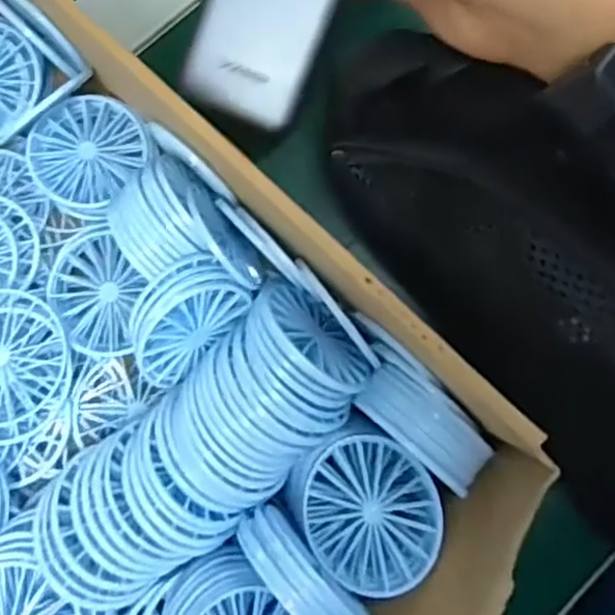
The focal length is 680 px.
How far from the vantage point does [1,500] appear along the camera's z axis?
0.26 meters

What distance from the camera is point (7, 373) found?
0.27 metres

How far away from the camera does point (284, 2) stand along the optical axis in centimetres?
25.2

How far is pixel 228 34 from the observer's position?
10.02 inches

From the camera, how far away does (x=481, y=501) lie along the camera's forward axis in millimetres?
271

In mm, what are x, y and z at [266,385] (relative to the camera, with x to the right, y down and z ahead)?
(-18, 26, 272)

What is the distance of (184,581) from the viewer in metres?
0.26

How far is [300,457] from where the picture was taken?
0.27 metres

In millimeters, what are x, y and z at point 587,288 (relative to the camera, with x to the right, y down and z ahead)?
(91, -10, 242)

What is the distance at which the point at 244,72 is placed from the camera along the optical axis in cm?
25.9

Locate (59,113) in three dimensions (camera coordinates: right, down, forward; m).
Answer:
(-0.110, -0.086, 0.278)

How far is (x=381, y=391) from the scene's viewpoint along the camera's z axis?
274 millimetres
